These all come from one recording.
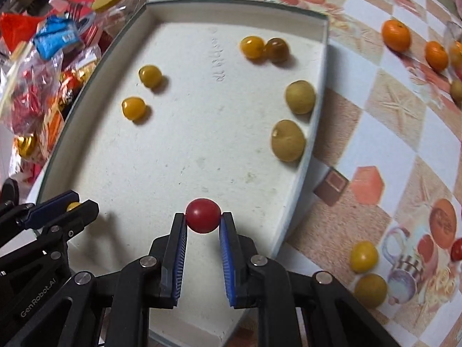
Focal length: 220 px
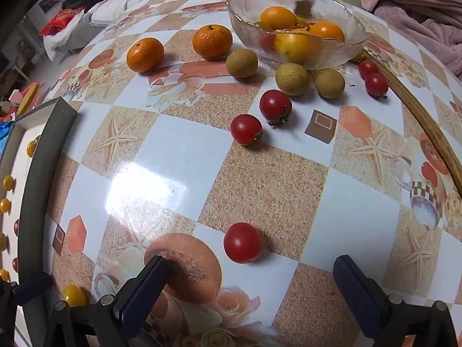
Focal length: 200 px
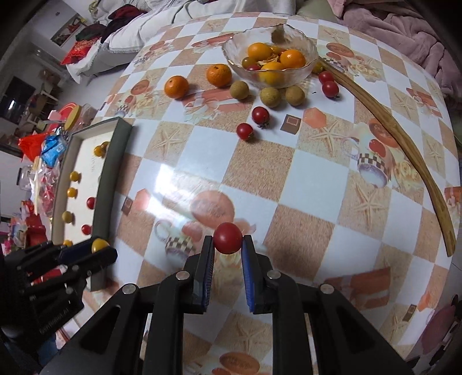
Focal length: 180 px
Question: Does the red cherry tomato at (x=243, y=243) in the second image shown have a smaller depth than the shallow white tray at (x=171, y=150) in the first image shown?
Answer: yes

